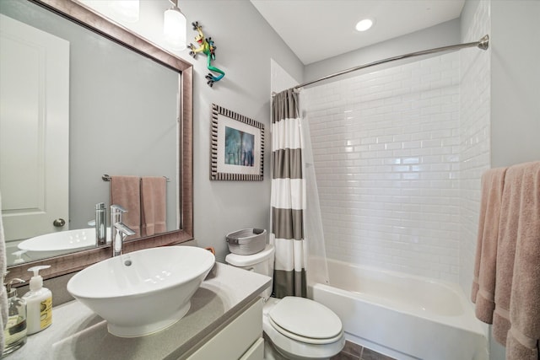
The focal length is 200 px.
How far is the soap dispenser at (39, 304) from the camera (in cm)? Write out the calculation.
Opposite edges: (36, 265), (39, 332)
Actual span ≈ 18.9 cm
Span in the image = √((39 - 36)² + (332 - 265)²) = 67 px
Depth = focal length × actual span / span in the image = 200 × 18.9 / 67 = 56.4 cm
